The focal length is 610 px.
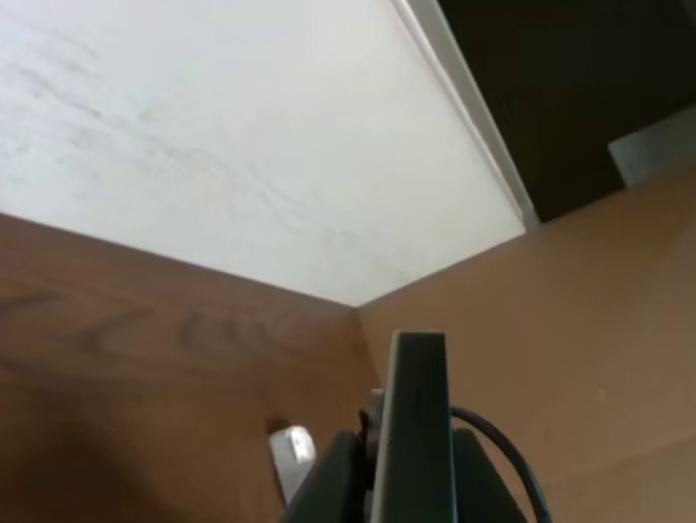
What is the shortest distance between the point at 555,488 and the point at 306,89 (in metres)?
0.788

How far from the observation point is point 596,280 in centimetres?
100.7

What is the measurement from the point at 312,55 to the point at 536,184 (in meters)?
0.715

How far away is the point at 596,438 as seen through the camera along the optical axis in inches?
37.71

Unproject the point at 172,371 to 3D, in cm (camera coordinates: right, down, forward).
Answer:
(-17.4, 10.9, 63.5)

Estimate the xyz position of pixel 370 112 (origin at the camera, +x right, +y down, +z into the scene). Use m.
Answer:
(0.021, -0.134, 0.548)

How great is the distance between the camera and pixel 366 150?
614 mm

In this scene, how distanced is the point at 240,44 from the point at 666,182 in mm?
831

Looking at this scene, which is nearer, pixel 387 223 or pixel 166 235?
pixel 166 235

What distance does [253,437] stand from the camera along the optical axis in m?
0.715

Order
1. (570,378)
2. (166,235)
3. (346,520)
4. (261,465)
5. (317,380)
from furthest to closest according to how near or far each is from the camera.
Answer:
(570,378) > (317,380) > (261,465) > (166,235) > (346,520)

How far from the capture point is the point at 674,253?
95.8 centimetres

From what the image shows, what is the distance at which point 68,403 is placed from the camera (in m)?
0.504

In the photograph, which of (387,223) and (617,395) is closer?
(387,223)

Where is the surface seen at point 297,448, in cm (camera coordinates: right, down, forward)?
(-5.8, 21.9, 73.4)

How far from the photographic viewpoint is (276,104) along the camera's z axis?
497mm

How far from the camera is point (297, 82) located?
0.476m

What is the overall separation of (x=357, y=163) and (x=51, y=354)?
0.326 meters

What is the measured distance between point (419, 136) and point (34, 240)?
1.198 feet

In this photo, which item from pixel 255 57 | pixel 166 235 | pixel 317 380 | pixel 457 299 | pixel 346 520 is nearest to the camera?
pixel 346 520

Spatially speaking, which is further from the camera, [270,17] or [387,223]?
[387,223]

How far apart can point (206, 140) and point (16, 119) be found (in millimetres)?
139

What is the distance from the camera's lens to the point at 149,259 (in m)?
0.679
